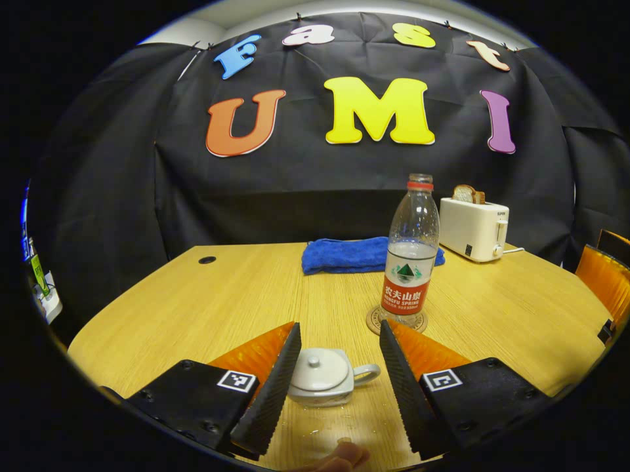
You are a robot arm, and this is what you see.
(1) Give me the range from the camera to the point at column 348, row 174.
Solution: 56.4 centimetres.
(2) Could you check if the lidded teapot at column 327, row 376 is closer to the camera than 7 centimetres?
Solution: No
(3) Depth estimate for the counter at column 201, row 308, please.
Solution: Close to 30.0 centimetres.
(4) Which one is farther, camera-wise: the point at column 423, row 88 or the coaster at column 417, row 324?
Solution: The point at column 423, row 88 is deeper.
